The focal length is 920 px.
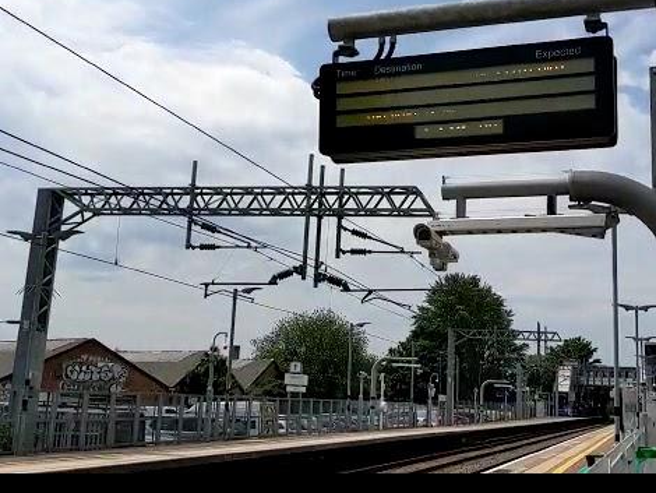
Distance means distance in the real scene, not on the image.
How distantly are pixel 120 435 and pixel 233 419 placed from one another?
6.51m

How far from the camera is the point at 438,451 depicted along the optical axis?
32295 millimetres

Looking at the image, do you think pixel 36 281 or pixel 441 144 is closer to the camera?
pixel 441 144

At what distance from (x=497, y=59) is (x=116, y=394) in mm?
22258

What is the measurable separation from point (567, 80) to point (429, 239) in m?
2.65

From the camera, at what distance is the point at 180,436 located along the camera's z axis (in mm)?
28255

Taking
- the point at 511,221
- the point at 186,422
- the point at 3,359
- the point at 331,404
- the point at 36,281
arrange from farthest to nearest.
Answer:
the point at 3,359 > the point at 331,404 > the point at 186,422 > the point at 36,281 > the point at 511,221

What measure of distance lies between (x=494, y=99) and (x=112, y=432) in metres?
22.1

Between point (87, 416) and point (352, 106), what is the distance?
20564mm

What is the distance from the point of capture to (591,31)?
431 centimetres

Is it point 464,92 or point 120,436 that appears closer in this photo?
point 464,92

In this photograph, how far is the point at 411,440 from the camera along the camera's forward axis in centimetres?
3139

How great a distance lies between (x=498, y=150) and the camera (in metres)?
4.56

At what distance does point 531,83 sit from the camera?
14.5 feet

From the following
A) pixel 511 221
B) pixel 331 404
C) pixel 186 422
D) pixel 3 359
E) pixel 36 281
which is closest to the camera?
pixel 511 221

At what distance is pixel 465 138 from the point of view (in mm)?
4558

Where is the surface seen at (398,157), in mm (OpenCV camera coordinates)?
(371, -470, 4808)

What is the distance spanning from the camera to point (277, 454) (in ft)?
76.8

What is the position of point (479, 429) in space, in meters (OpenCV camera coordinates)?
(7.23, 8.73, 43.76)

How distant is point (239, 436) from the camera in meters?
31.8

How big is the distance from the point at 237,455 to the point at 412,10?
60.8ft

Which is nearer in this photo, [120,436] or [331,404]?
[120,436]

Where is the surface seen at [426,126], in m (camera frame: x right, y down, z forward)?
(0.51, -0.62, 4.71)
